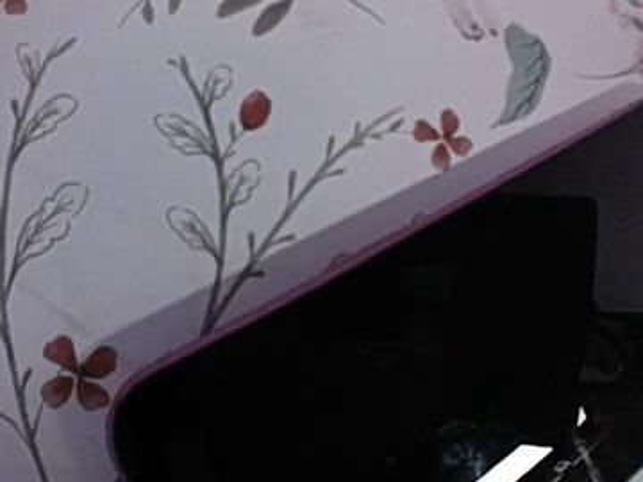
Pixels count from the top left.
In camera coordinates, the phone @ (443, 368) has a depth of 10.5 cm.
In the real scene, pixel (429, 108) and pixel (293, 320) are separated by 5.3 cm, point to point.
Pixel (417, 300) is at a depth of 10.5 cm.
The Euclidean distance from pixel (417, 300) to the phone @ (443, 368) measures 1.3 cm.
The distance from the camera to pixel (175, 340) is 10.3 cm.
